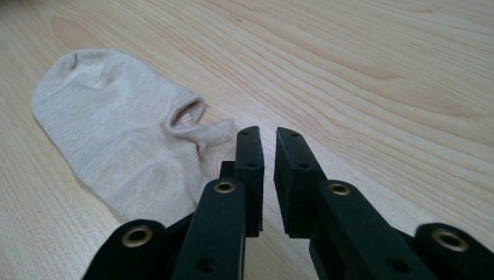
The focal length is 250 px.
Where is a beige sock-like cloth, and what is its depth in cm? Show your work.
Position in the image: (117, 116)
Edges: (87, 184), (165, 79)
Size in the image = √((165 − 87)² + (184 − 79)²) = 131 px
Actual size ≈ 8.3 cm
Depth = focal length × actual size / size in the image = 250 × 8.3 / 131 = 15.8 cm
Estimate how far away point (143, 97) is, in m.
0.171
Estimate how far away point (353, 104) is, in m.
0.163
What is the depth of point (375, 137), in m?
0.149
